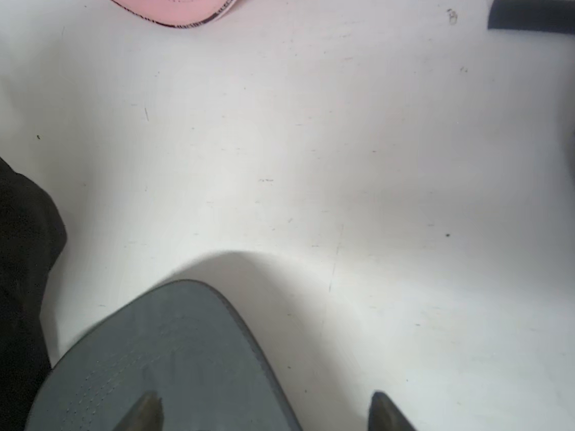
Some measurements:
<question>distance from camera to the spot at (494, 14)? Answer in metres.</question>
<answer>That's 0.183 metres.</answer>
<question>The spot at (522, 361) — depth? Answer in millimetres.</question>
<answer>Somewhere near 166 millimetres.</answer>
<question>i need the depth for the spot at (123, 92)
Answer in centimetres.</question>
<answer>Somewhere near 22.8 centimetres.</answer>
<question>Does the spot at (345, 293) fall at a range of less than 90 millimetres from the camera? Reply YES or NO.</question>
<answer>NO</answer>
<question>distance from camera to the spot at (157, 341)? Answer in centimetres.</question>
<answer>18.0 centimetres or so.</answer>
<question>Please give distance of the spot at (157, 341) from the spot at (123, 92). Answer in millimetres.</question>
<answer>My estimate is 157 millimetres.</answer>
